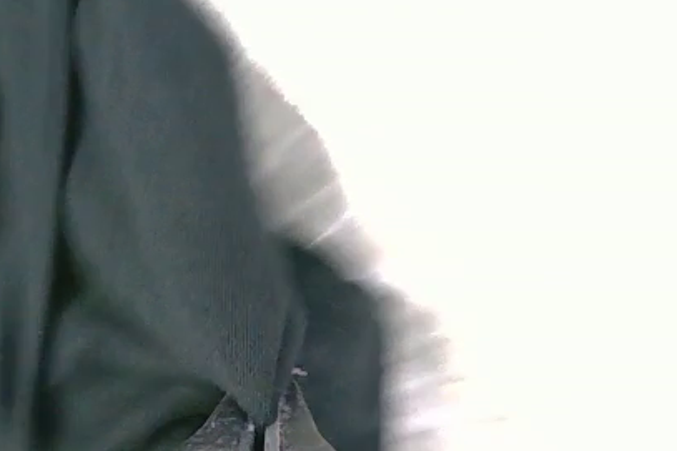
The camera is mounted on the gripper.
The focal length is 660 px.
In this image, the depth of the black cloth seen at (24, 273) is roughly 26 centimetres.
